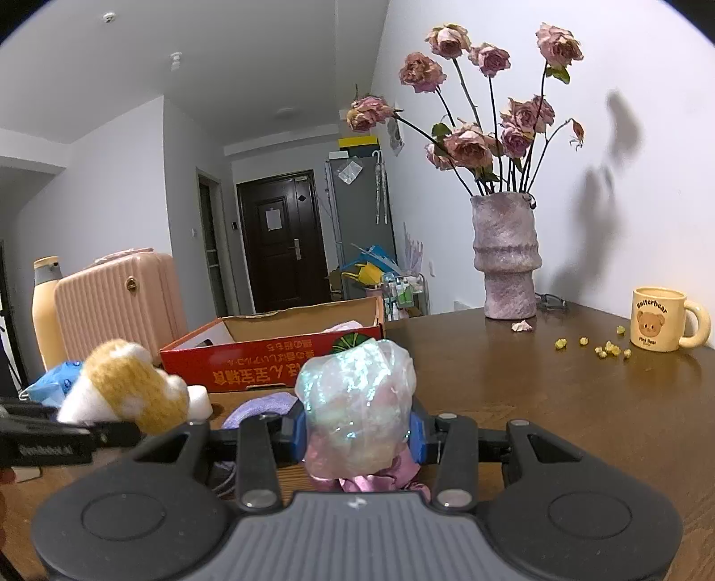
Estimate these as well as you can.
which of point 387,201 and point 346,538 does the camera see from farther away
point 387,201
which of point 347,239 and point 283,571 does the camera see from farther away
point 347,239
which of point 468,524 and point 88,245 does the camera see from farther away
point 88,245
i need the depth for point 195,66
Answer in metres. Round it.
~1.9 m
Point 346,538 is how far from point 387,201? Answer in metres. Round it.
~3.2 m
Can you measure point 347,239 to point 88,245? Answer in metres. Round it.
~2.7 m
How far do you reckon point 468,524 is from point 195,66? Answer in metres. Round it.
~3.2 m
